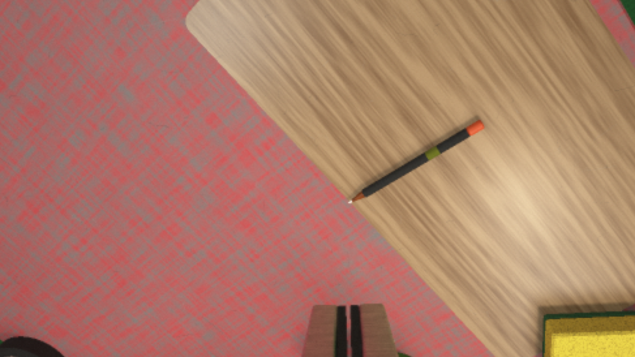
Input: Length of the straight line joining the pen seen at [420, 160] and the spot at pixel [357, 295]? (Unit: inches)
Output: 5.6 in
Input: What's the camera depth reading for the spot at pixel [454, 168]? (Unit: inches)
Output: 14.0 in
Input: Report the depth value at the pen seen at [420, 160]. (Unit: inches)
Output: 13.8 in
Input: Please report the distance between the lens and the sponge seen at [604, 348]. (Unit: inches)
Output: 14.2 in
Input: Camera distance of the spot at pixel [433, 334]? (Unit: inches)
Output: 16.4 in
